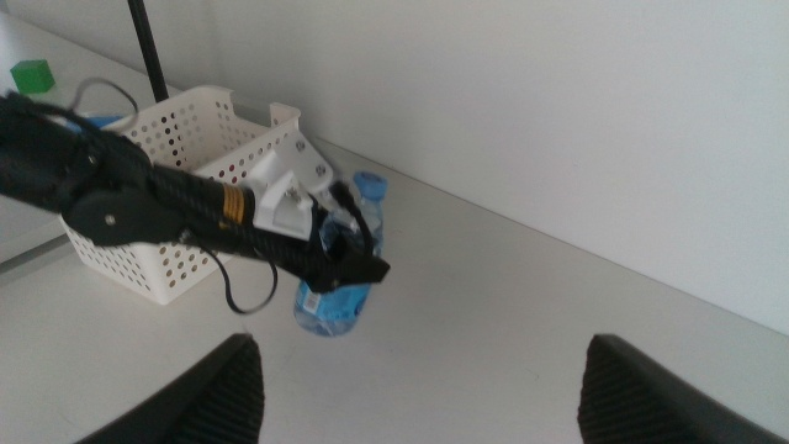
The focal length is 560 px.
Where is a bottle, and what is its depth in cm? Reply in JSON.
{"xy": [327, 312], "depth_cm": 49.8}
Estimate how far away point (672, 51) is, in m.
0.516
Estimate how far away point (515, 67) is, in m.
0.629
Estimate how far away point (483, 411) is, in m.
0.517
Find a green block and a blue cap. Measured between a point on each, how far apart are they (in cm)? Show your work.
Green block: at (31, 73), depth ~ 105.7 cm
Blue cap: at (371, 184), depth ~ 48.6 cm
Offset across the image ~ 70.6 cm
Depth offset = 105.7 - 48.6 = 57.1 cm
Total distance = sqrt(offset across the image**2 + depth offset**2) = sqrt(70.6**2 + 57.1**2) = 90.8 cm
